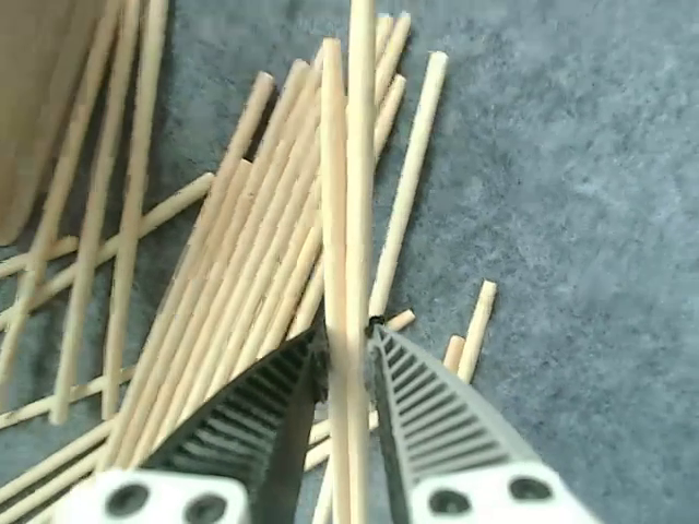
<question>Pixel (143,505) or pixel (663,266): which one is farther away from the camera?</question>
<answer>pixel (663,266)</answer>
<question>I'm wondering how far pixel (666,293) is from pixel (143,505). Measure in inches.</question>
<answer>6.7</answer>
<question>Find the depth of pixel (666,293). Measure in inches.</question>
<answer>6.7</answer>
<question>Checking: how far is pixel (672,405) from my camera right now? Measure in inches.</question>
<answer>6.9</answer>
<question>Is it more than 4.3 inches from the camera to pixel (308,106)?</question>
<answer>Yes</answer>
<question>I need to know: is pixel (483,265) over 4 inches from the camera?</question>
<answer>Yes</answer>
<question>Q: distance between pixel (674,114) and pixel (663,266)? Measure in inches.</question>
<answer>2.0</answer>
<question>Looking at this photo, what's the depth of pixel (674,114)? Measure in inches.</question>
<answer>6.4</answer>
